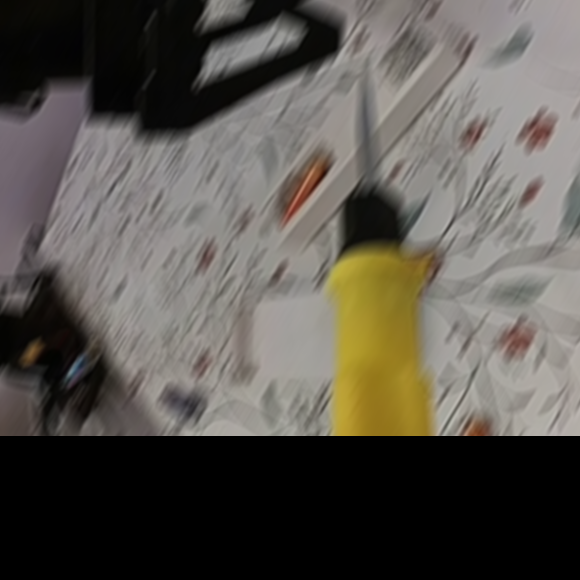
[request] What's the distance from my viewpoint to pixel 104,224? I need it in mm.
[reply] 581
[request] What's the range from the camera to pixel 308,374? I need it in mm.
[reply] 315
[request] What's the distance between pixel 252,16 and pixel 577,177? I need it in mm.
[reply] 187
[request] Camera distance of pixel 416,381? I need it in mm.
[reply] 98
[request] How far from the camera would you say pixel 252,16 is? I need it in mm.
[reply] 317
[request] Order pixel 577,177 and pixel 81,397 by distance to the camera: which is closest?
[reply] pixel 577,177
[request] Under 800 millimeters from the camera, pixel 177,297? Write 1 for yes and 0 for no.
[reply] 1
